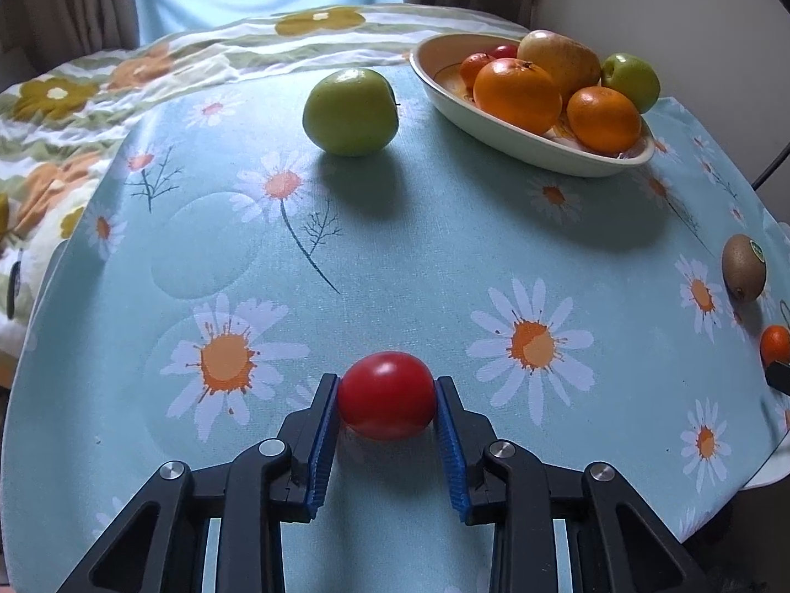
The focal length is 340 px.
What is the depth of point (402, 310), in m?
0.146
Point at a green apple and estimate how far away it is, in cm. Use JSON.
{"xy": [351, 111], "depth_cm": 15.4}
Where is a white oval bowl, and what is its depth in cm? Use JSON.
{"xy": [521, 145], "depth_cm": 16.9}
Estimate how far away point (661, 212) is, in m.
0.192
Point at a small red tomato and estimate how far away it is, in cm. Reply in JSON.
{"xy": [387, 394], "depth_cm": 10.2}
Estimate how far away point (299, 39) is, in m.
0.677
